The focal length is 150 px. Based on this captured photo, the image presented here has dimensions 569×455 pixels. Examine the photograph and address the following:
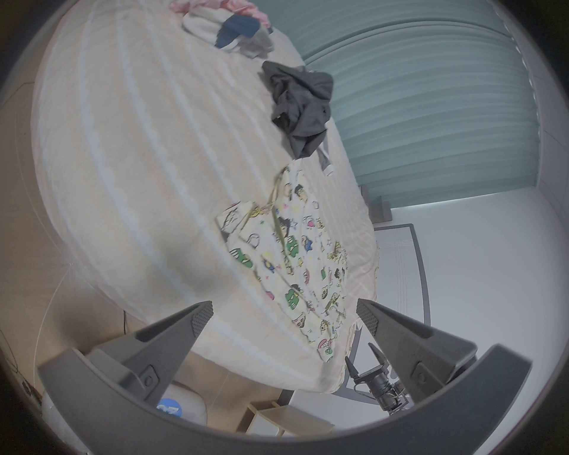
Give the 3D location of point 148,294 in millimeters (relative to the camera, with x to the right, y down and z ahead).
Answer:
(-163, 80, 139)

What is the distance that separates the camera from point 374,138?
3.870 feet

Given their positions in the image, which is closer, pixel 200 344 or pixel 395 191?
pixel 200 344

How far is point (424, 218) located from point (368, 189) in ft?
2.292

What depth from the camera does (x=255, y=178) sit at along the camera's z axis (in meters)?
0.301

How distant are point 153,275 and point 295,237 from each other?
28.8 cm

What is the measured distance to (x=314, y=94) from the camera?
40.0 centimetres

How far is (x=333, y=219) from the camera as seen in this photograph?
631mm

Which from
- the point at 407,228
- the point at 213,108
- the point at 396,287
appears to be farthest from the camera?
the point at 407,228

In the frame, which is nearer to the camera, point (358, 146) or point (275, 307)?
point (275, 307)

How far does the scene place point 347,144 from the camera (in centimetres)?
133.8

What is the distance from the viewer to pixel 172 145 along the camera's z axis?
173 millimetres

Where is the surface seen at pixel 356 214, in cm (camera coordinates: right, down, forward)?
(49.4, -9.2, 98.2)

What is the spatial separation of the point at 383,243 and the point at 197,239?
4.921ft

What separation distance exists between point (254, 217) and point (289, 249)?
138 mm

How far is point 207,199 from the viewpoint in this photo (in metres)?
0.214

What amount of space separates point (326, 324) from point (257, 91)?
0.720m

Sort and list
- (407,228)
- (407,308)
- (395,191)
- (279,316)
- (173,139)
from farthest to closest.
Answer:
(395,191), (407,228), (407,308), (279,316), (173,139)

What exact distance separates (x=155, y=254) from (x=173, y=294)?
0.180ft

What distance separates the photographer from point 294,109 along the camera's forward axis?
13.42 inches

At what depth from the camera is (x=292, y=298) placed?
336 millimetres

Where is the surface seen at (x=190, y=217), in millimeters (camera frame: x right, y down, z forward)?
(-128, -13, 190)

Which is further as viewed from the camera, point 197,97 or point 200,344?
point 197,97
